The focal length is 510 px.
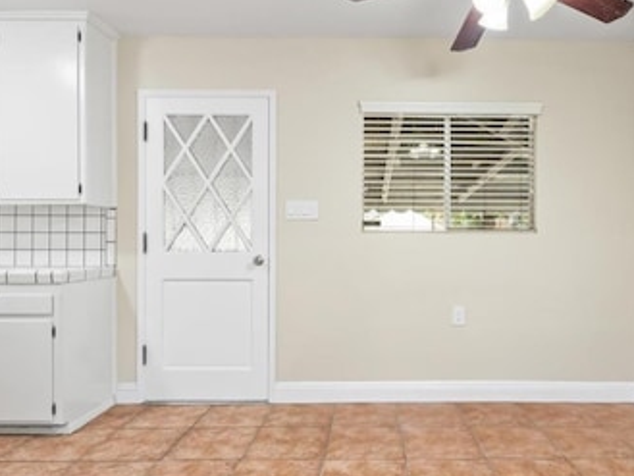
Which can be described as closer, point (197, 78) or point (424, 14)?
point (424, 14)

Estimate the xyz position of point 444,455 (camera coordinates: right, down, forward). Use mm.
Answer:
(643, 1083, 2436)

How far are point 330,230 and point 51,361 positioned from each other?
5.75 feet

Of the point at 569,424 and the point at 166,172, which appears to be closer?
the point at 569,424

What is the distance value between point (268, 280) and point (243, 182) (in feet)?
2.23

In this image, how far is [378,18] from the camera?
3.04 m

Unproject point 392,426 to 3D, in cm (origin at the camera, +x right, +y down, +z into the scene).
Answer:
(45, 109, 286)

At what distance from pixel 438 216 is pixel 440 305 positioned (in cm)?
59

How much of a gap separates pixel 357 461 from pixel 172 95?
2.58 metres

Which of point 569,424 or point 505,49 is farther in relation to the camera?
point 505,49

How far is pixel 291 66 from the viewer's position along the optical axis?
11.3 feet

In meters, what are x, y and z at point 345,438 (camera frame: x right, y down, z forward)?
(0.17, 1.09, 2.72)

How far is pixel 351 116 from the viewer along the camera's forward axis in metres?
3.39

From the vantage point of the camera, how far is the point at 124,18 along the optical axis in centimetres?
328

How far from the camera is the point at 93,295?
331 centimetres

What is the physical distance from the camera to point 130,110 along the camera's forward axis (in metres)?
3.57

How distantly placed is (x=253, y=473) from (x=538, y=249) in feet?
7.28

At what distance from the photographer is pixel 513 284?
3250mm

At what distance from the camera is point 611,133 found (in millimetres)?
3210

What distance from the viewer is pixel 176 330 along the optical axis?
349 centimetres

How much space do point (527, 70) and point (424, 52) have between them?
2.27 feet
